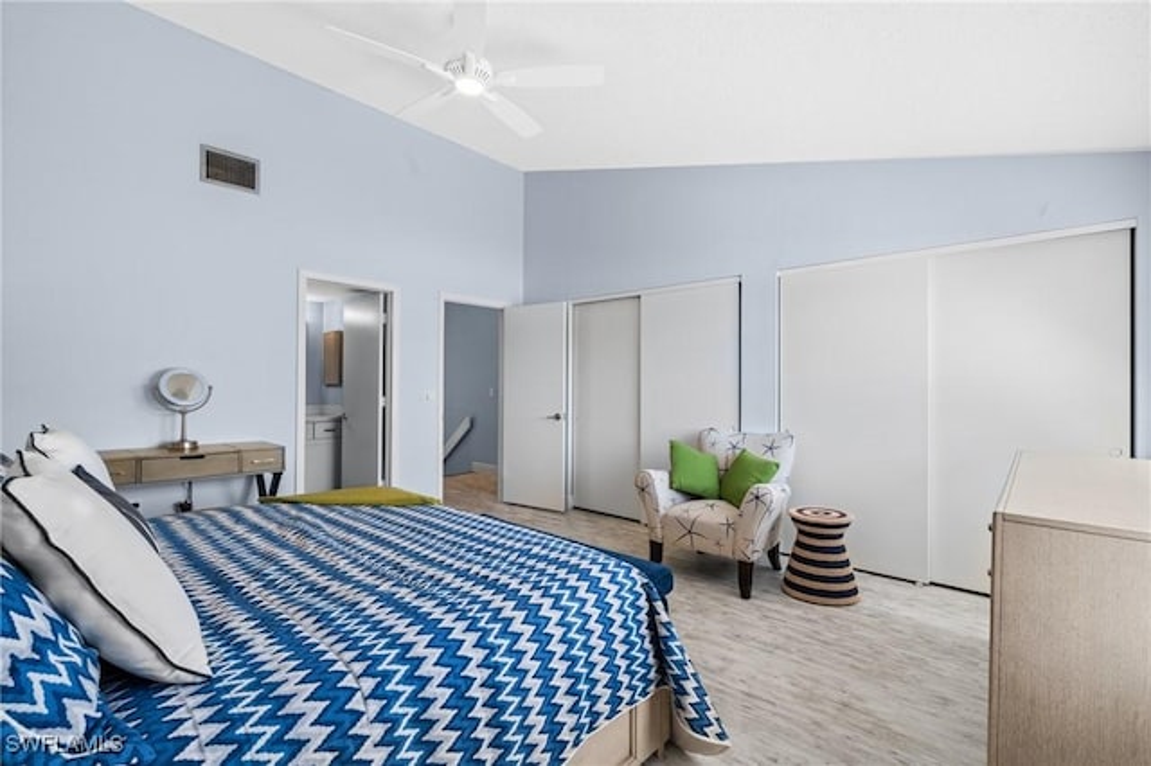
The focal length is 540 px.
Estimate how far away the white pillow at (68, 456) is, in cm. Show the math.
Edges: (28, 437), (112, 479)
True size: about 32.0 cm
Size in pixels = sqrt((112 - 28)^2 + (479 - 437)^2) = 94 px
Depth = focal length * true size / size in pixels = 540 * 32.0 / 94 = 183.8 cm
